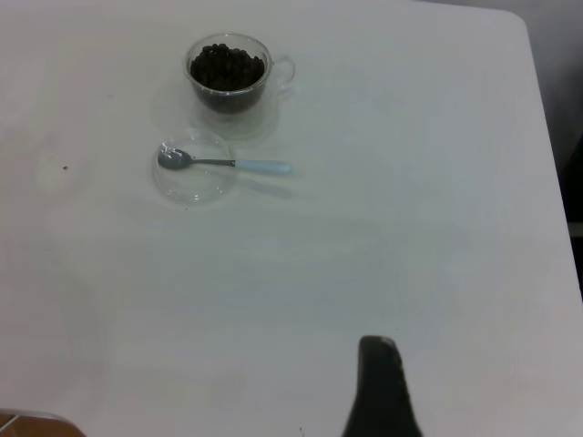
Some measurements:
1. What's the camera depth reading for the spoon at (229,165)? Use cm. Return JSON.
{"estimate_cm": 57.1}
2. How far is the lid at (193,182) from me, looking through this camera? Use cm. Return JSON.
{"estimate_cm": 55.8}
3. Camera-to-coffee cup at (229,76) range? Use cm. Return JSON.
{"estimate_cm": 56.3}
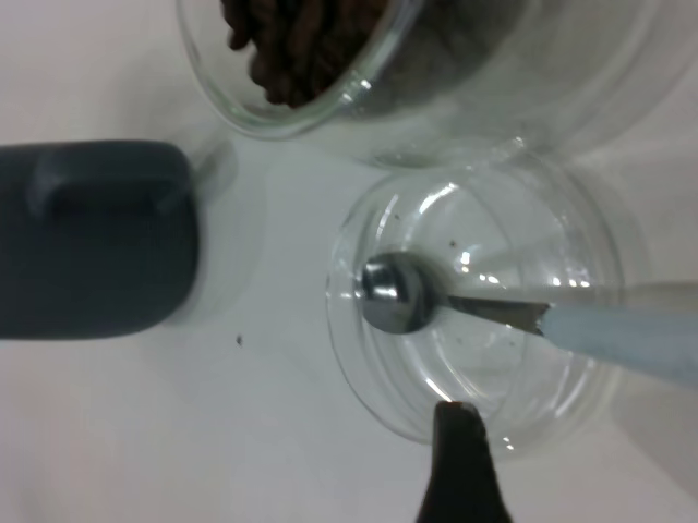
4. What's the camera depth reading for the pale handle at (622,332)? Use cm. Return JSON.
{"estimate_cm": 15.5}
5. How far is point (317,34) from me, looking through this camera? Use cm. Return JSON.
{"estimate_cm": 13.1}
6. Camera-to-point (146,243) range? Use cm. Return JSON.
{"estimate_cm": 28.3}
